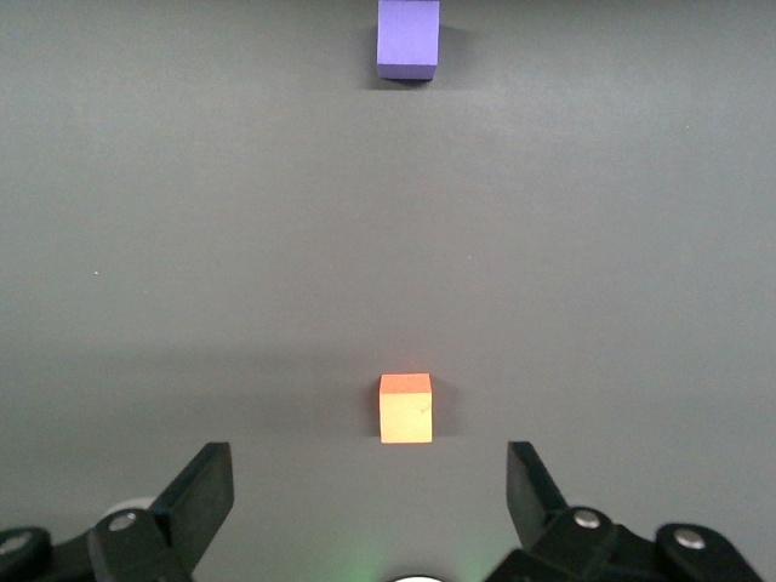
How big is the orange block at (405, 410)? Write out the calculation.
Physical size ≈ 8.1 cm
Endpoints: (404, 375), (406, 443)
Size in the image = √((406 - 404)² + (443 - 375)²) = 68 px
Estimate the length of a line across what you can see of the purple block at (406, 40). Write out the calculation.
Physical size ≈ 6.1 cm
Endpoints: (377, 40), (438, 40)
Size in the image = 438 - 377 = 61 px
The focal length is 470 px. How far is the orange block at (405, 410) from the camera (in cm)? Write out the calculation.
Distance = focal length · physical size / size in the image = 470 · 8.1 / 68 = 56.0 cm
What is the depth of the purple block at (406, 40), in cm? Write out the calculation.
Distance = focal length · physical size / size in the image = 470 · 6.1 / 61 = 47.0 cm
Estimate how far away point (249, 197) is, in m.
0.558
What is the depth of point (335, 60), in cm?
52.6
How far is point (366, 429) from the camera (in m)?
0.612
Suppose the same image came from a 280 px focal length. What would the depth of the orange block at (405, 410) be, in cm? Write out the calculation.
Distance = focal length · physical size / size in the image = 280 · 8.1 / 68 = 33.4 cm
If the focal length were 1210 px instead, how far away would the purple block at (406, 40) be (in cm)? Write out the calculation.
Distance = focal length · physical size / size in the image = 1210 · 6.1 / 61 = 121.0 cm
